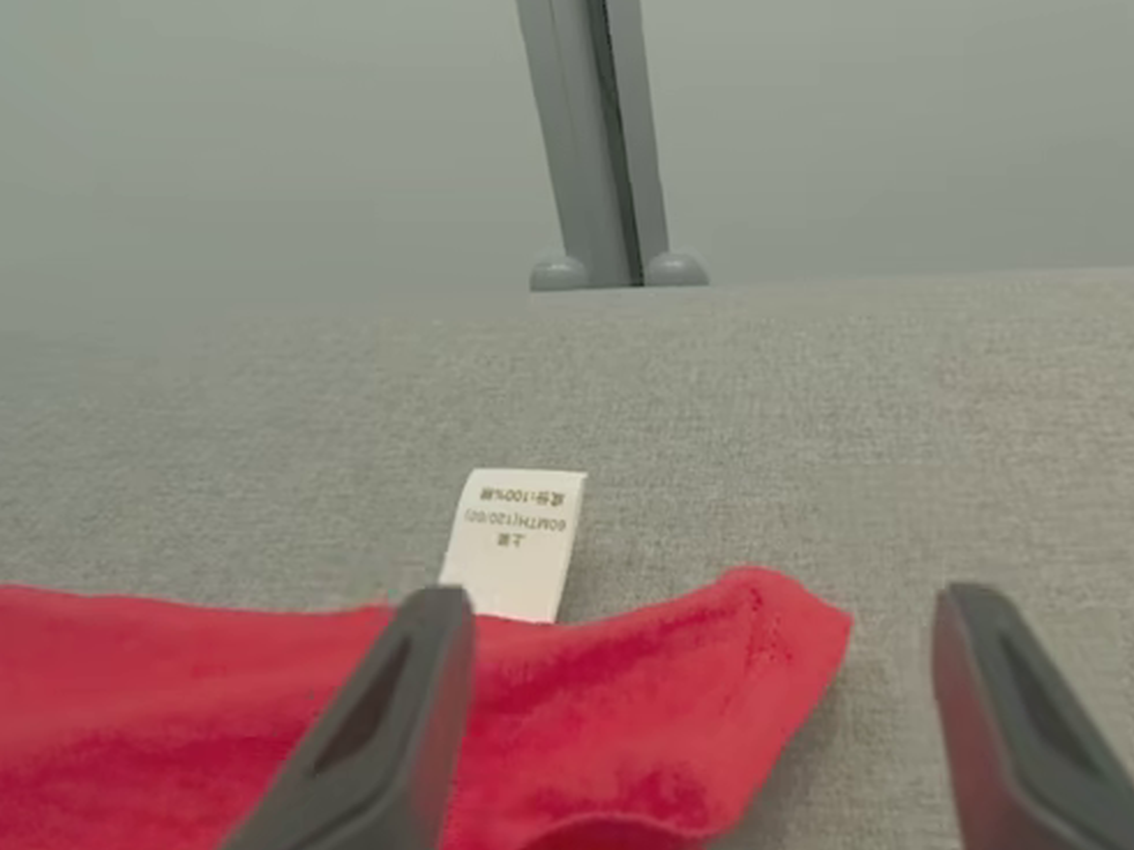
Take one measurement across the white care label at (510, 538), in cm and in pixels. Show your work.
Physical size ≈ 2.5 cm
Edges: (453, 526), (570, 552)
Size in pixels = √((570 - 453)² + (552 - 526)²) = 120 px
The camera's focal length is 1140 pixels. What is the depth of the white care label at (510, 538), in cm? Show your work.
Distance from the camera = focal length · physical size / size in pixels = 1140 · 2.5 / 120 = 23.8 cm
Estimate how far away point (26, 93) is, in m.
0.70
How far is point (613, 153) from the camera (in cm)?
69.6
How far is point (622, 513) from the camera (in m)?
0.26
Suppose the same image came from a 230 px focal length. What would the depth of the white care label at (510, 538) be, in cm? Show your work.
Distance from the camera = focal length · physical size / size in pixels = 230 · 2.5 / 120 = 4.8 cm
